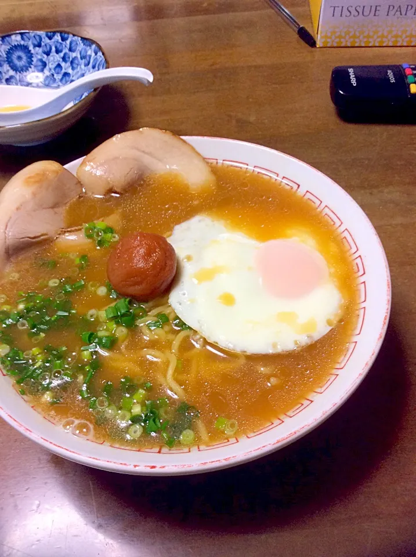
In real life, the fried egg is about 9.0 cm long.
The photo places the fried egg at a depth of 33.0 cm.
